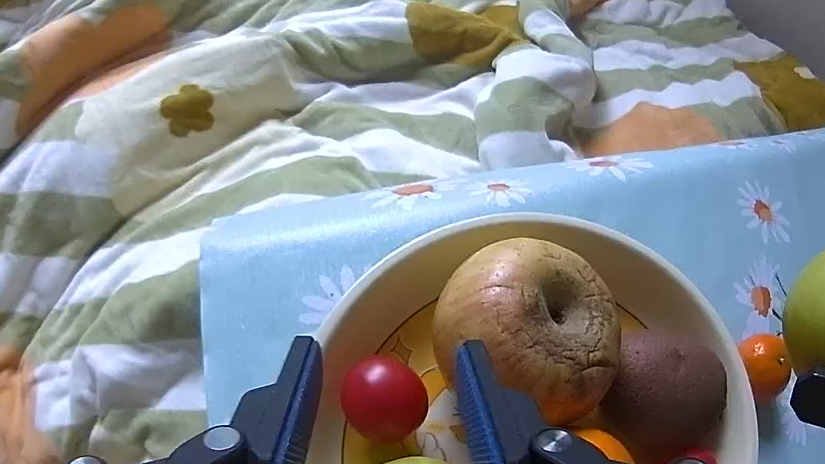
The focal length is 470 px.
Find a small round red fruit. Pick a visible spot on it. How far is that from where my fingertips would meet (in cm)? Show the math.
Where the fingertips would meet: pixel (389, 354), depth ~ 13.1 cm
Small round red fruit: pixel (383, 396), depth ~ 16.5 cm
Ahead = object depth - fingertip depth = 16.5 - 13.1 = 3.4 cm
Right of the fingertips ~ -0.3 cm
Down from the fingertips ~ 2.6 cm
Straight-line distance = sqrt(ahead**2 + right**2 + down**2) = sqrt(3.4**2 + (-0.3)**2 + 2.6**2) = 4.3 cm
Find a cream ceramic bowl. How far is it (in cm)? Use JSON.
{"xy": [645, 285], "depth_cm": 19.9}
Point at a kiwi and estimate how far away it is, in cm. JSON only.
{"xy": [662, 399], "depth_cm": 15.5}
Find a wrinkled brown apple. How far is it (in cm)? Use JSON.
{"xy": [544, 313], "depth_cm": 14.7}
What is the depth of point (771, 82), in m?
0.536
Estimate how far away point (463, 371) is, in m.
0.107
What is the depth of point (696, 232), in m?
0.246
